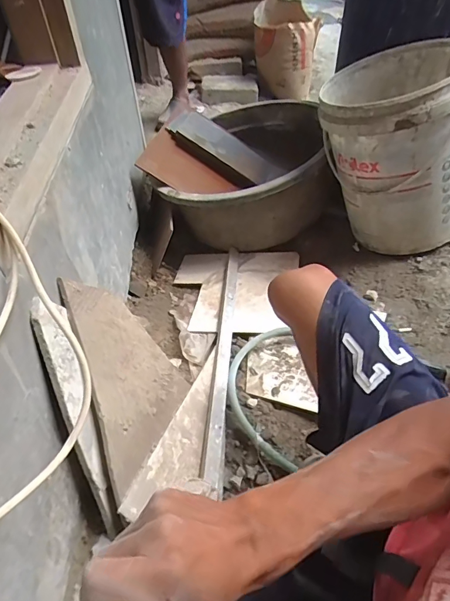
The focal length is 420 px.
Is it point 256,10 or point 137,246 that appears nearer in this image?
point 137,246

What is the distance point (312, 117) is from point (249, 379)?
793 mm

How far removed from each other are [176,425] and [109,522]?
169mm

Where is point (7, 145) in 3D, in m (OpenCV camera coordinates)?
(-0.276, -0.197, 0.537)

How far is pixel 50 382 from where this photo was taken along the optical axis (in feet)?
1.667

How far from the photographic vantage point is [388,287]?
93.7 centimetres

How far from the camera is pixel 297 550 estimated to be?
0.909ft

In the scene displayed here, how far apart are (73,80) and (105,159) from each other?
0.562 ft

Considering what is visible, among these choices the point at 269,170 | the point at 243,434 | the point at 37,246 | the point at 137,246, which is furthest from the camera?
the point at 269,170

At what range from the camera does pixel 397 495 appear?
30.9cm

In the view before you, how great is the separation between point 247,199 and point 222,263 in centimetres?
21.8

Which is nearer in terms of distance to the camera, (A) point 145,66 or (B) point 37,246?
(B) point 37,246

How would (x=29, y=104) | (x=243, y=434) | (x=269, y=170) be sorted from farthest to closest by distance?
(x=269, y=170) > (x=243, y=434) > (x=29, y=104)

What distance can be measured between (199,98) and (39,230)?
1.616m

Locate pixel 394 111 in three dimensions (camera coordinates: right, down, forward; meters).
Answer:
(0.300, -0.335, 0.747)

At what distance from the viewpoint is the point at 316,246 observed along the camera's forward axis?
3.550 feet

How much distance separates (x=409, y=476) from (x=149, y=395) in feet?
1.458

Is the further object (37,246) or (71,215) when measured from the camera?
(71,215)

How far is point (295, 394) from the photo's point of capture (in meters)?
0.787

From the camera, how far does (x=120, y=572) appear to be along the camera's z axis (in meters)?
0.221

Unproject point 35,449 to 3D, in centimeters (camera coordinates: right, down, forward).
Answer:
(-21.4, 16.8, 47.6)

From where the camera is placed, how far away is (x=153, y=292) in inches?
41.49

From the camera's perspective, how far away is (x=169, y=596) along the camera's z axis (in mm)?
220
